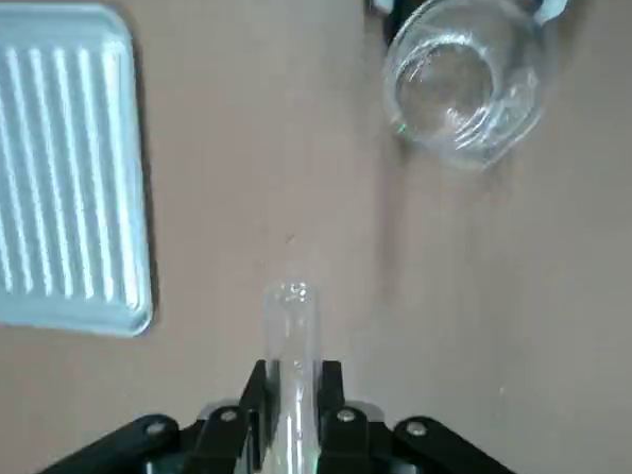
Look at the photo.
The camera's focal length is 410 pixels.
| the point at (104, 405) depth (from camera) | 15.7 inches |
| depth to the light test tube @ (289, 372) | 5.2 inches |
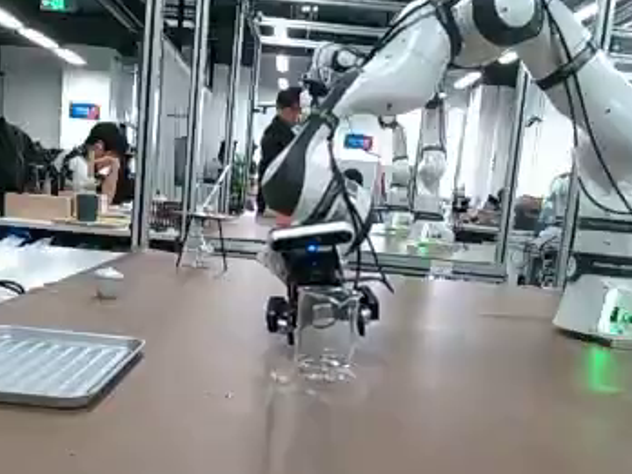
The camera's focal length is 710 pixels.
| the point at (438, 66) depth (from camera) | 41.7 inches |
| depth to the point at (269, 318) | 40.1 inches |
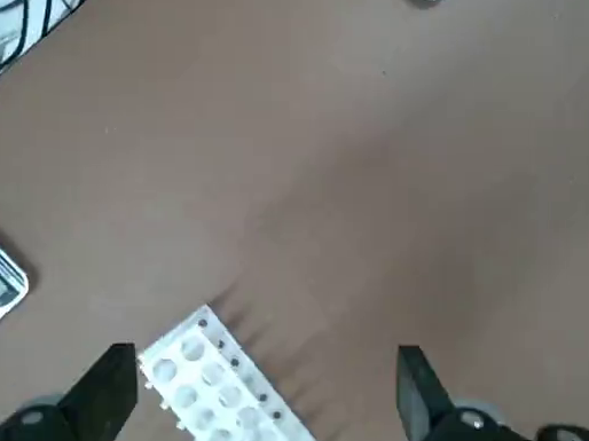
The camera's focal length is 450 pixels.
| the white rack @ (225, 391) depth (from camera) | 17.6 inches |
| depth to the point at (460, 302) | 22.1 inches |
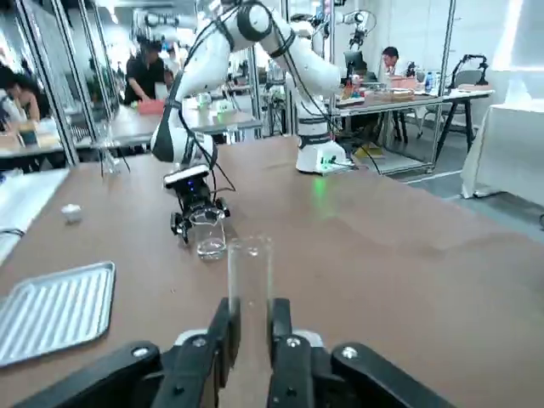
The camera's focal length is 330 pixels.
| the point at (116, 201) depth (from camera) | 45.5 inches |
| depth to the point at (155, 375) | 3.4 inches |
